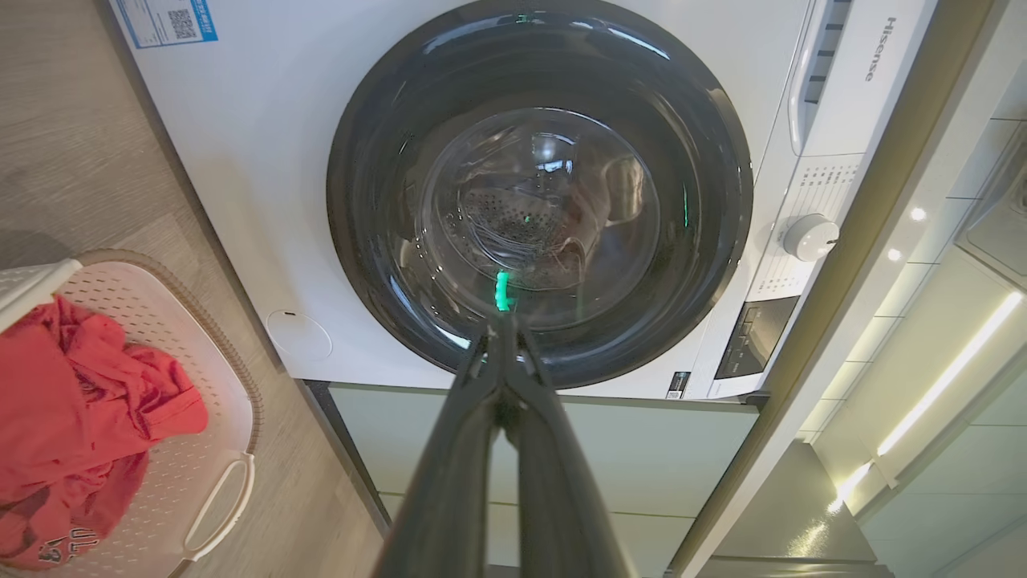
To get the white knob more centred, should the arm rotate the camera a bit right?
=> Yes
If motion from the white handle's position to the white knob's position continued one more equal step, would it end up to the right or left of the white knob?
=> Right
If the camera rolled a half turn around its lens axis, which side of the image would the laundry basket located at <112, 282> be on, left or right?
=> Right
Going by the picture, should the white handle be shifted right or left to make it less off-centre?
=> Right
